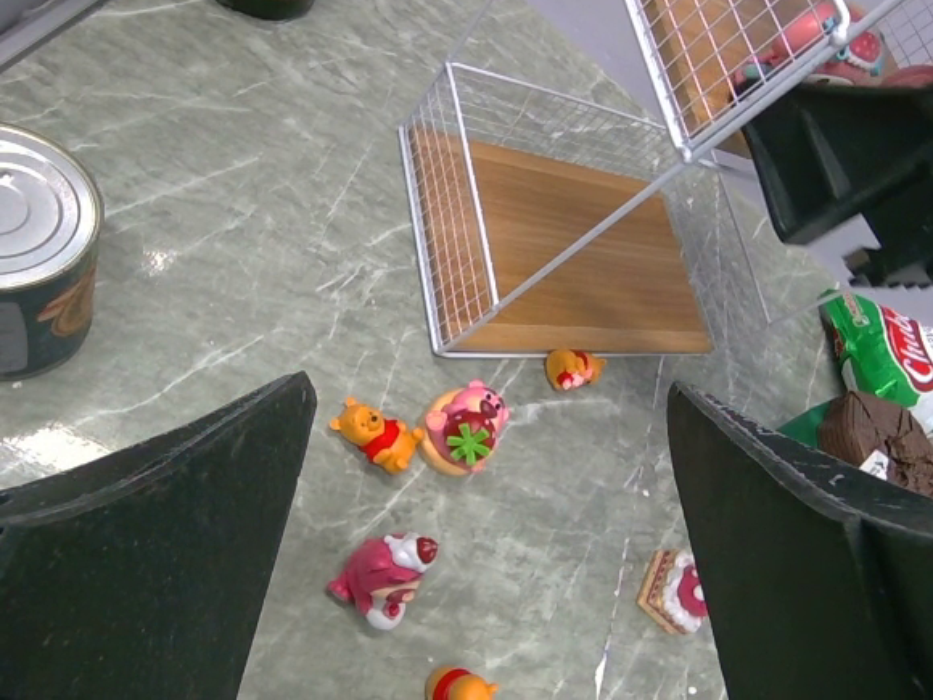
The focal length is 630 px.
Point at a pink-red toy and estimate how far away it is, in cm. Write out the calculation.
Pixel: (380, 578)
Endpoints: (358, 549), (416, 593)
Span in the image = sqrt((416 - 358)**2 + (593 - 549)**2) = 73 px
Real span ~ 3.8 cm
Distance from the camera = focal length * real span / span in the image = 630 * 3.8 / 73 = 32.8 cm
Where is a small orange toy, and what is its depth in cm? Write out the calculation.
Pixel: (383, 438)
Endpoints: (341, 415), (412, 454)
Span in the image = sqrt((412 - 341)**2 + (454 - 415)**2) = 81 px
Real span ~ 4.8 cm
Distance from the camera = focal length * real span / span in the image = 630 * 4.8 / 81 = 37.3 cm
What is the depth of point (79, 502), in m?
0.07
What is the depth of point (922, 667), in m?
0.06
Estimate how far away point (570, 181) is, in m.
0.59
